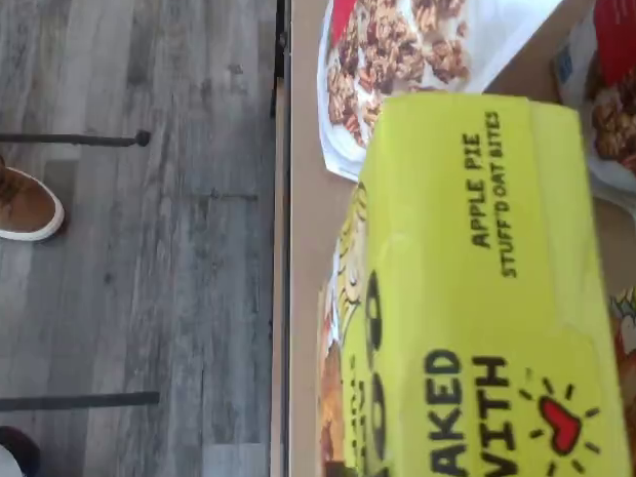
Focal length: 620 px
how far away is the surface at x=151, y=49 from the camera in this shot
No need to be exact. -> 123 centimetres
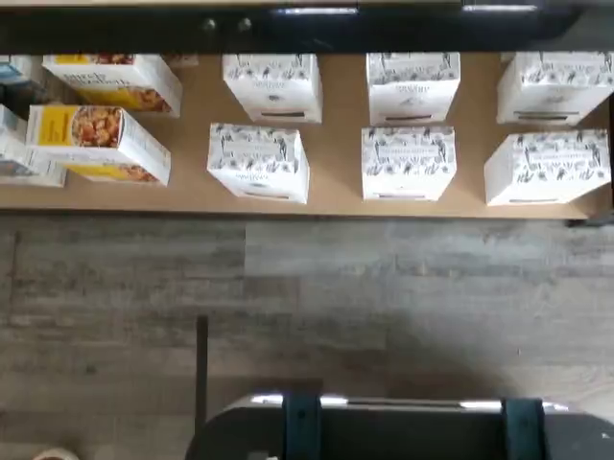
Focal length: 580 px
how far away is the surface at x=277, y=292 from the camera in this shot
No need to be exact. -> 101 centimetres
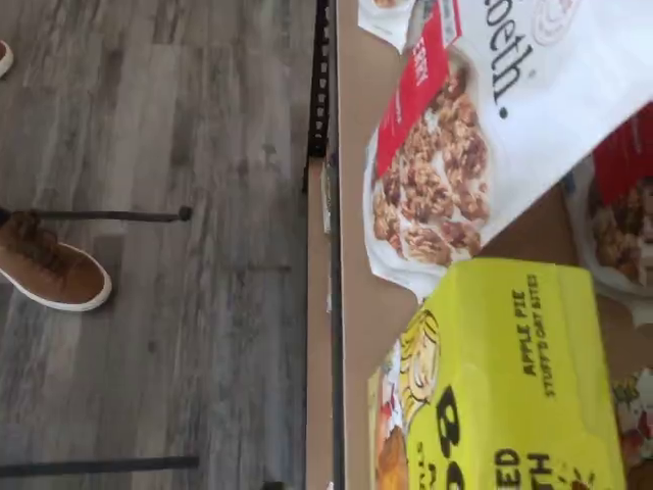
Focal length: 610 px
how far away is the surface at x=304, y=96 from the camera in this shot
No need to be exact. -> 139 centimetres
